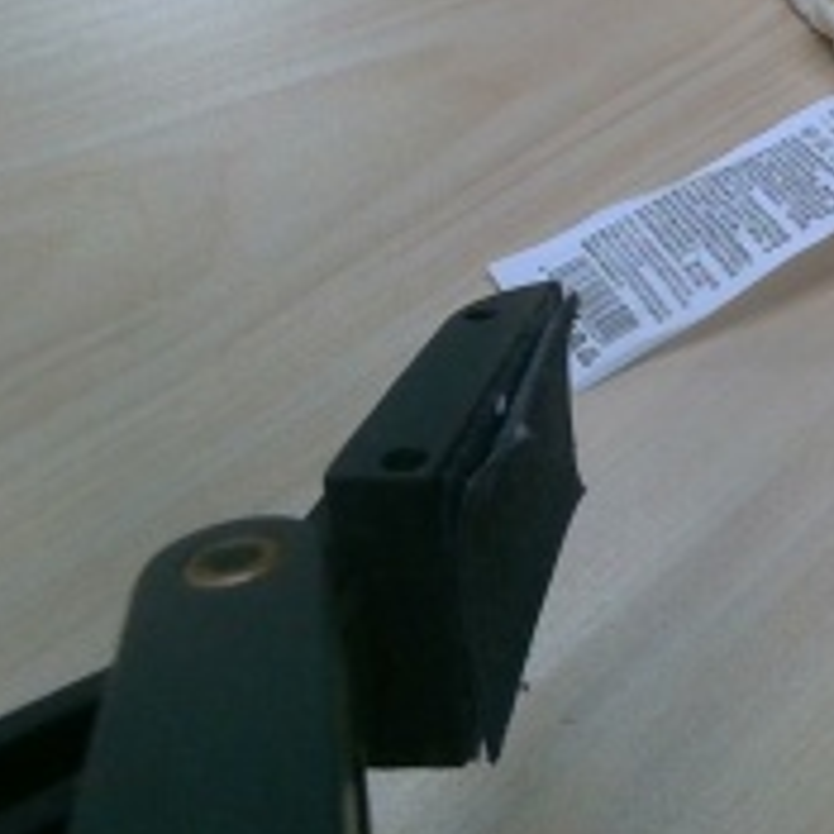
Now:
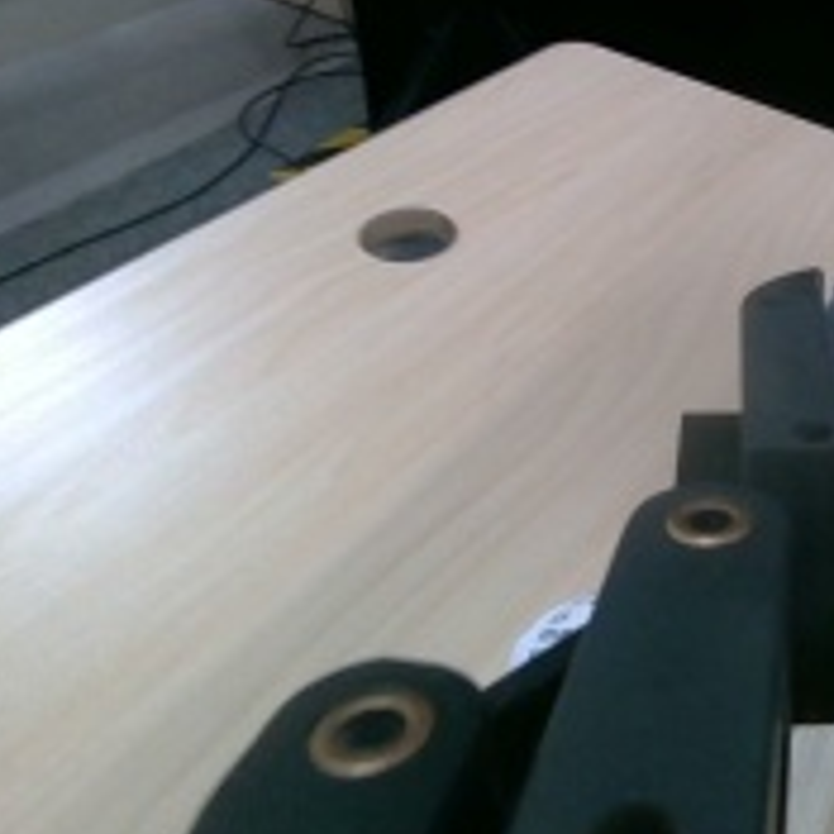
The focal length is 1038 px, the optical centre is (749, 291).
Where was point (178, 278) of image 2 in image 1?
out of view
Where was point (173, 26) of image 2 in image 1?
out of view
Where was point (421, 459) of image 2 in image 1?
out of view
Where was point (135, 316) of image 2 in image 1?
out of view
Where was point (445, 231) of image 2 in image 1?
out of view
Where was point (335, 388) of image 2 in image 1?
out of view
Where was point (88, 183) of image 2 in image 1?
out of view
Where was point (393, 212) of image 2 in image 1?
out of view
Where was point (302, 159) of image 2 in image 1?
out of view
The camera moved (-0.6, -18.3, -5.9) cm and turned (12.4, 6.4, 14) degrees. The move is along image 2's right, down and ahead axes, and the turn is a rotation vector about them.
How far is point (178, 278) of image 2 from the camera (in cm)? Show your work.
Match in image 1: out of view, so can't triangulate
Estimated depth ≈ 49.2 cm
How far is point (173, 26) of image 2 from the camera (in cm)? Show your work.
Match in image 1: out of view, so can't triangulate
Estimated depth ≈ 177.7 cm
